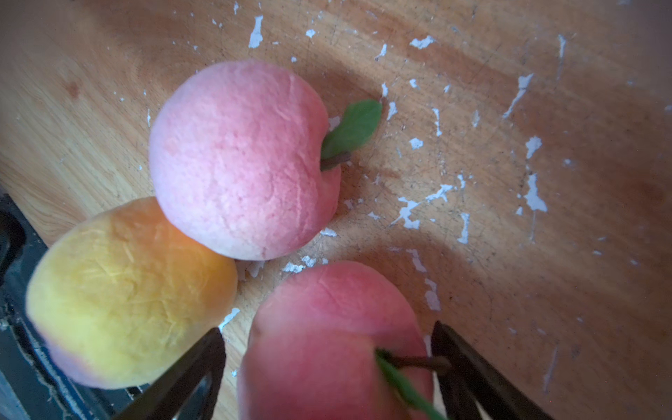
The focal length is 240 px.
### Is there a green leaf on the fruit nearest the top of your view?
Yes, it has a green leaf by its stem.

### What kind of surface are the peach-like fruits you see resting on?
A scuffed brown wooden surface.

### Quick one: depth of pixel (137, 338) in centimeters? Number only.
8.5

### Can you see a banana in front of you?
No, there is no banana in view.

